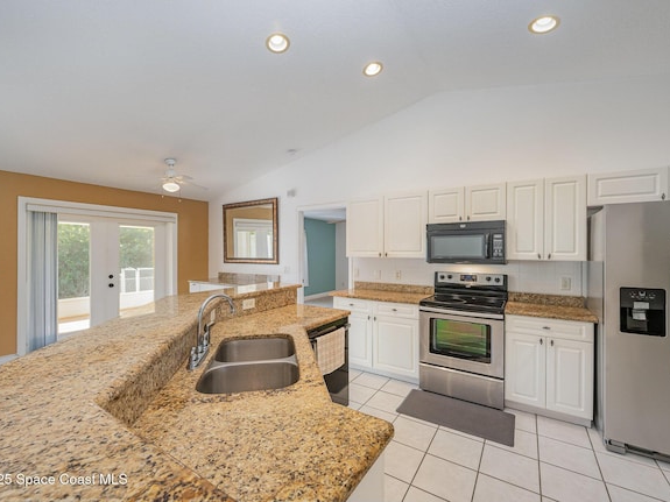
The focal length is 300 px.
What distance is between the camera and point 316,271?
25.9ft

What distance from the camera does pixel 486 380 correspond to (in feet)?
8.53

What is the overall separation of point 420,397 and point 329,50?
312cm

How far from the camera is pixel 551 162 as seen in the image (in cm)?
278

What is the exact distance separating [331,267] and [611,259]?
22.1ft

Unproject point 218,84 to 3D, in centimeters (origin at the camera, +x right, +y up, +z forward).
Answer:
(-99, 142, 255)

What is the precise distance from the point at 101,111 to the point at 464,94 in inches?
139

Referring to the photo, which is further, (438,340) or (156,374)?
(438,340)

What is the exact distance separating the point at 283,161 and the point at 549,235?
3427 millimetres

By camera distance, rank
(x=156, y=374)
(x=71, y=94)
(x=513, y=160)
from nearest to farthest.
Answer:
(x=156, y=374)
(x=71, y=94)
(x=513, y=160)

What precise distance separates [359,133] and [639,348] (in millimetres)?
3386

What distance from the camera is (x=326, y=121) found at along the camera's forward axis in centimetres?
347

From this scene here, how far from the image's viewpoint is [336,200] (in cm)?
403

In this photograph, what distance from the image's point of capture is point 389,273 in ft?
12.1

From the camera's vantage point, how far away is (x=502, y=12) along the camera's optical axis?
1.89 m

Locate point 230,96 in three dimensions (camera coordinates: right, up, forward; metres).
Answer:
(-0.95, 1.42, 2.73)

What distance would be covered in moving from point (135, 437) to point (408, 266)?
3.23 metres

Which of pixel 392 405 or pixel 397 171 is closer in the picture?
pixel 392 405

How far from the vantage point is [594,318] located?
223 centimetres

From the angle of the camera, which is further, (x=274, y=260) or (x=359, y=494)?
(x=274, y=260)

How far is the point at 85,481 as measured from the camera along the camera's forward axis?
468 mm

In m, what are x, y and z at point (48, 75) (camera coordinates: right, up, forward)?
(-2.07, 1.27, 2.19)

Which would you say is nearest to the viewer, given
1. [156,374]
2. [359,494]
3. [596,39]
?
[359,494]
